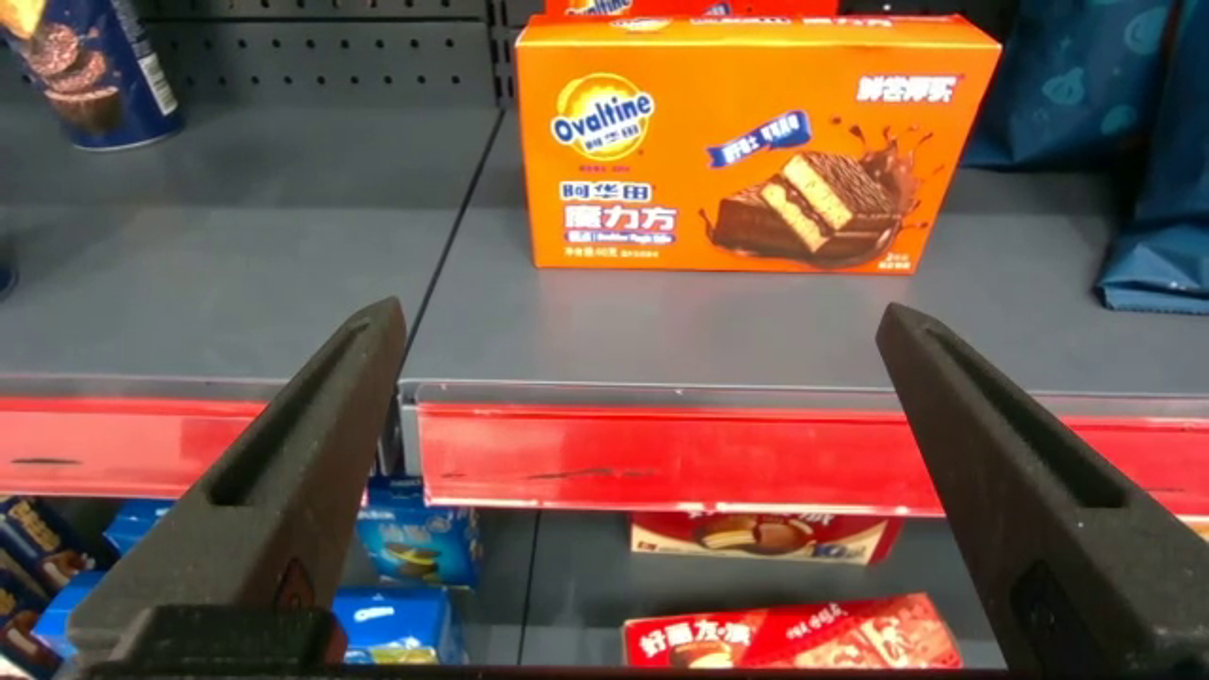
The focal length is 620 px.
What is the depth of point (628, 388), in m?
0.23
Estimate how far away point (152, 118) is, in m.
0.40
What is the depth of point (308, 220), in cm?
33.7
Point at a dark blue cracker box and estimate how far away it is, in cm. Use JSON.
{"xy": [418, 537], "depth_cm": 56.6}
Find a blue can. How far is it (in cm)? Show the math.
Pixel: (78, 38)
Opposite edges: (43, 90), (146, 39)
Size in the image = √((146 − 43)² + (90 − 39)²) = 115 px
True size ≈ 6.6 cm
Distance from the camera = focal length × true size / size in the image = 620 × 6.6 / 115 = 35.6 cm
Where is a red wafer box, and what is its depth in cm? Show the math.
Pixel: (871, 633)
Opposite edges: (624, 630), (949, 630)
Size in the image = 949 − 624 = 325 px
True size ≈ 25.2 cm
Distance from the camera = focal length × true size / size in the image = 620 × 25.2 / 325 = 48.1 cm
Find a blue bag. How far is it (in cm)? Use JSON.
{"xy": [1072, 97], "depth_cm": 33.4}
